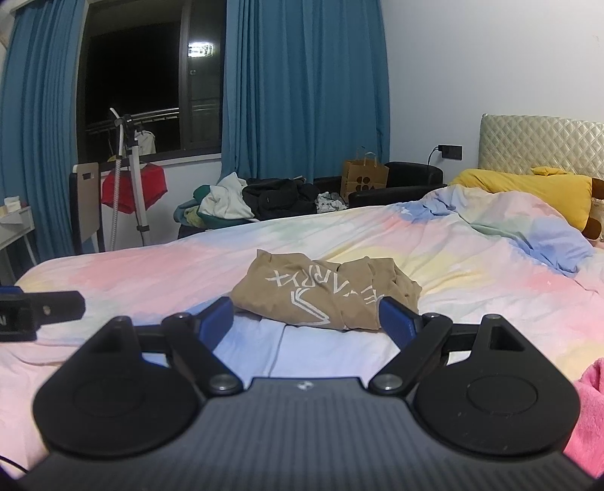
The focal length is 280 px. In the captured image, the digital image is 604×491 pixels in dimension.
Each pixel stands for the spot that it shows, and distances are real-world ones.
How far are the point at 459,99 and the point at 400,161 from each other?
0.75 meters

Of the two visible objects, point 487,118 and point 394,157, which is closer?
point 487,118

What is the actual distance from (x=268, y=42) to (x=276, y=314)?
1.91 meters

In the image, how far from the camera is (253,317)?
437 mm

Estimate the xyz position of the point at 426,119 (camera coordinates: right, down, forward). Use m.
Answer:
(0.843, -0.836, 1.708)

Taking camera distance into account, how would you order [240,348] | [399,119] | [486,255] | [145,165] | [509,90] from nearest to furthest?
[240,348], [486,255], [509,90], [145,165], [399,119]

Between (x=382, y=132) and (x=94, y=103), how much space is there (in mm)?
2439

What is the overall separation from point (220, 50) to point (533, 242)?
2.24 metres

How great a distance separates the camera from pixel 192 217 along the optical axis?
1583 millimetres

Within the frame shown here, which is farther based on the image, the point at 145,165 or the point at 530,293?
the point at 145,165

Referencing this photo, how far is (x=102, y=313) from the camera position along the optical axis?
403 mm

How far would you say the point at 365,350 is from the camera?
35.6 cm

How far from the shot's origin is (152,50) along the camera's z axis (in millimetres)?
1621

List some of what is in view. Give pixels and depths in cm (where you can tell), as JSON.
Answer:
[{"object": "pink cloth", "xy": [589, 408]}, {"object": "yellow pillow", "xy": [529, 189]}, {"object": "paper bag", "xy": [364, 181], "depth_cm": 186.2}]

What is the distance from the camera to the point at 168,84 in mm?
1784

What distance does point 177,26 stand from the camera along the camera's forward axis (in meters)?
1.59

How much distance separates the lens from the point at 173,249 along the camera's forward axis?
0.69m

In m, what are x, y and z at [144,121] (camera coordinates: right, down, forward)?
(-1.315, -0.943, 1.837)
